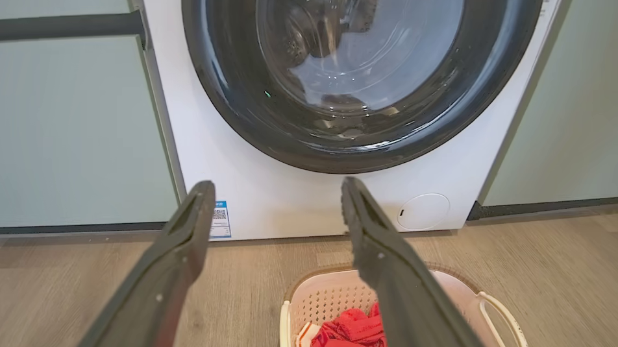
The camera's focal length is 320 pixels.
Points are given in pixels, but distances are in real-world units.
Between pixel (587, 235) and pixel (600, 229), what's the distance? ~1.9 inches.
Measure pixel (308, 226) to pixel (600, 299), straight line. ~23.5 inches.
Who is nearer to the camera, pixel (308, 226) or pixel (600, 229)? Pixel (308, 226).
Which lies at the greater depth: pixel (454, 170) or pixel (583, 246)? Pixel (583, 246).
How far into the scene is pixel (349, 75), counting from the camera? ~19.9 inches.
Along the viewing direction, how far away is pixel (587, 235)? ~31.6 inches.
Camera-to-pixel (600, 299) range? ~25.9 inches.
